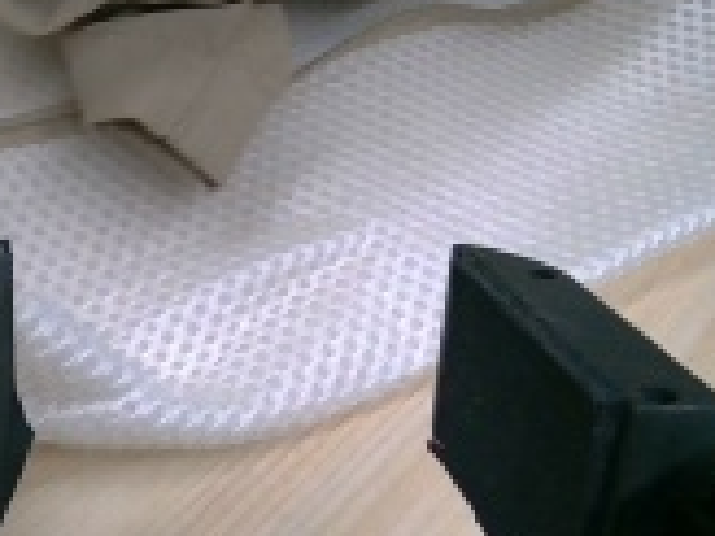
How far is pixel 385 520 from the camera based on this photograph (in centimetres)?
17.8

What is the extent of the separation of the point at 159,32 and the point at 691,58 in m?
0.140

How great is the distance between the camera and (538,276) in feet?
0.345

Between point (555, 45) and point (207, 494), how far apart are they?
14.2cm

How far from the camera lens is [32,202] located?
0.174 meters

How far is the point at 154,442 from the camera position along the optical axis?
0.545ft

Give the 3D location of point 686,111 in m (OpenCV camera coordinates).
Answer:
(0.075, -0.036, 0.244)

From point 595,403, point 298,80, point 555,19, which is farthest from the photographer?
point 555,19

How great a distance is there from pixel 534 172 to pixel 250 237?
0.067m

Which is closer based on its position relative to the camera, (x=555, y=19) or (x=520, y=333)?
(x=520, y=333)

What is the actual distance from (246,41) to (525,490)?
117 mm

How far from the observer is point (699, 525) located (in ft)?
0.266

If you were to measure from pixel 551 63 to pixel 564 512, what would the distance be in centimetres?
17.3

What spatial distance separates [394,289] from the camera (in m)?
0.192

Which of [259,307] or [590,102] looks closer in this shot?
[259,307]

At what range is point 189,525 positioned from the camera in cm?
16.5

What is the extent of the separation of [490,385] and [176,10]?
10.7cm

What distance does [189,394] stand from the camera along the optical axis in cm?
17.1

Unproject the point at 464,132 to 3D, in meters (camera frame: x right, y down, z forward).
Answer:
(0.023, -0.030, 0.223)

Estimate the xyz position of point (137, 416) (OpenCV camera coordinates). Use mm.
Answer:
(-39, 26, 164)

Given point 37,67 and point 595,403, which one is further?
point 37,67

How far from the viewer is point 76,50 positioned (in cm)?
17.1

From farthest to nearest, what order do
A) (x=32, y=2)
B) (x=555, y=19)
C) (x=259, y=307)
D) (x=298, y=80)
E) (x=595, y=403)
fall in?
(x=555, y=19), (x=298, y=80), (x=259, y=307), (x=32, y=2), (x=595, y=403)
